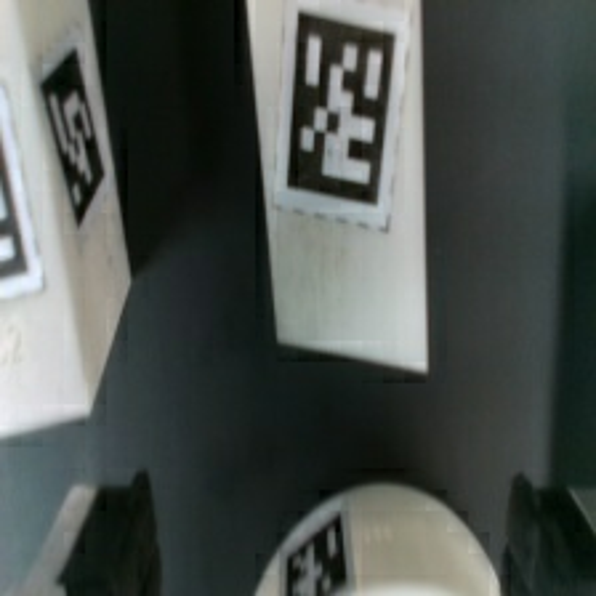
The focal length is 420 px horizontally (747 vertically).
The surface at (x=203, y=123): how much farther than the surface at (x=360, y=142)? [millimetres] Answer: 33 millimeters
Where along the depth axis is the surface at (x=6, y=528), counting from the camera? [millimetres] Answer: 142 millimeters
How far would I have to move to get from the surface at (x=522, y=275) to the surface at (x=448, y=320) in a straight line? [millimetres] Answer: 24 millimeters
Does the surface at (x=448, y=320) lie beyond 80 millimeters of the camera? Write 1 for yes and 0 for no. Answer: 1
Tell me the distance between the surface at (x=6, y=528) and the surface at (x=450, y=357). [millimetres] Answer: 151 millimeters
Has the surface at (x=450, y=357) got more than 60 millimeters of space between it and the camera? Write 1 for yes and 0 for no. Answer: 1
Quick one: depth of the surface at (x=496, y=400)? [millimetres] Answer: 138 millimeters
